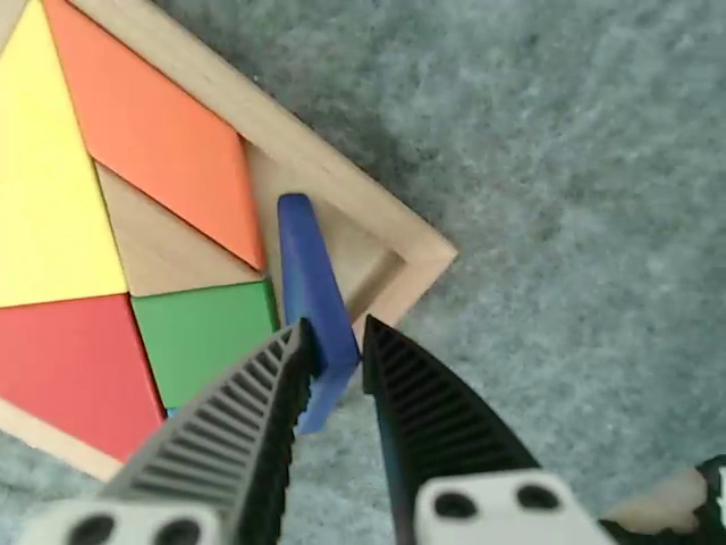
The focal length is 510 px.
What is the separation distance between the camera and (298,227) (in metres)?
0.126

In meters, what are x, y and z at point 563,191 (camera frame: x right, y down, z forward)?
(0.054, -0.022, 0.137)

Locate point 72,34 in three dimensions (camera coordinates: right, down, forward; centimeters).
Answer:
(-6.2, -5.2, 11.1)

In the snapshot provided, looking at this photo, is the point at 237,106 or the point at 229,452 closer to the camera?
the point at 229,452

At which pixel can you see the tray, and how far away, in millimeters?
(425, 256), 133 millimeters

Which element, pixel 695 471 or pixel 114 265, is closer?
pixel 114 265

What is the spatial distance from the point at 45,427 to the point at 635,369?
176 millimetres

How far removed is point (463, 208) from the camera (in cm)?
13.7

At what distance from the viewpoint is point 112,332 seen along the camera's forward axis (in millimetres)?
137

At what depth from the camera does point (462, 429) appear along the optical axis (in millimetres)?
89

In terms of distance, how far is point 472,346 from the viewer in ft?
0.507

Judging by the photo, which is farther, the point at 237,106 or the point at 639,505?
the point at 639,505

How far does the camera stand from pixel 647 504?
0.187m

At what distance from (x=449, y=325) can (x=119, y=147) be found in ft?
0.324

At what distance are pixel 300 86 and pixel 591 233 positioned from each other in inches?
3.42

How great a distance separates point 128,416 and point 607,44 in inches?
6.26

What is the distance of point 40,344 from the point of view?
0.452ft

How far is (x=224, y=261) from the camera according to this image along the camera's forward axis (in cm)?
13.1
